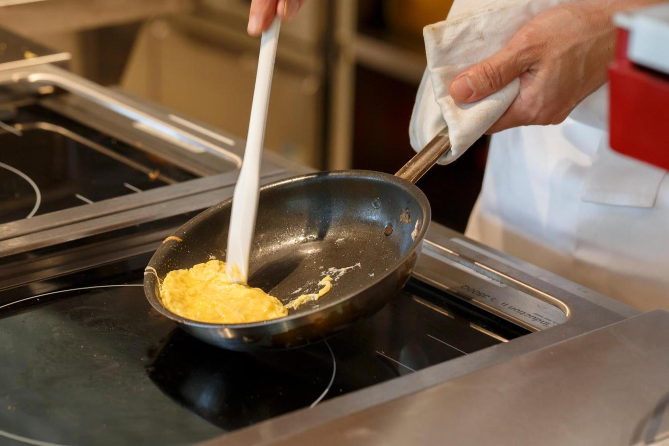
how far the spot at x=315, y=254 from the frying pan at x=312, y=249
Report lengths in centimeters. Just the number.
0.8
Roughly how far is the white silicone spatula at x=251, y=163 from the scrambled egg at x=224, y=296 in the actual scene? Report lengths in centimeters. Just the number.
11.4
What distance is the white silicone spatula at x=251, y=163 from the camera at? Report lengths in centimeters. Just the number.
99.8
